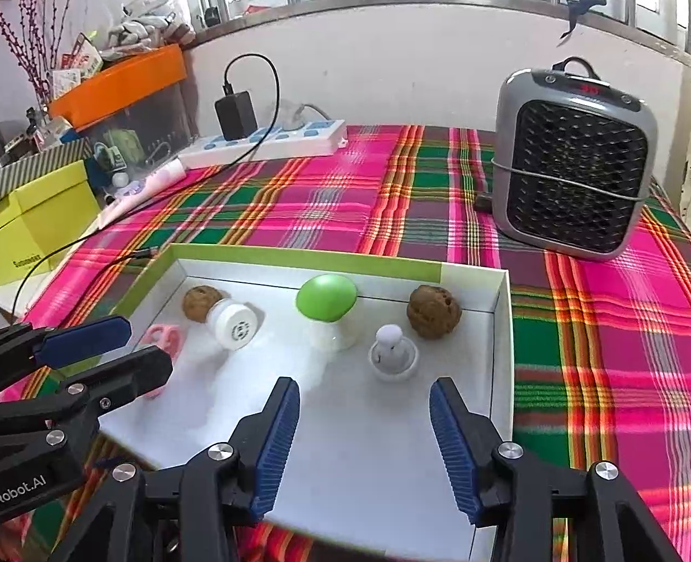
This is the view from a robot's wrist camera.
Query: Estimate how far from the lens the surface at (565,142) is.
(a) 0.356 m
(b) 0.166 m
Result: (b) 0.166 m
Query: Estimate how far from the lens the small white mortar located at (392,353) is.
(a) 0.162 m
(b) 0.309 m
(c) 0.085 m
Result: (a) 0.162 m
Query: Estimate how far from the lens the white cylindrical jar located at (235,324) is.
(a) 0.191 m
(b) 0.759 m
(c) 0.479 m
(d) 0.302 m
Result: (a) 0.191 m
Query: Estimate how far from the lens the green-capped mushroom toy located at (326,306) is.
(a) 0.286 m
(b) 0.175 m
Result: (b) 0.175 m
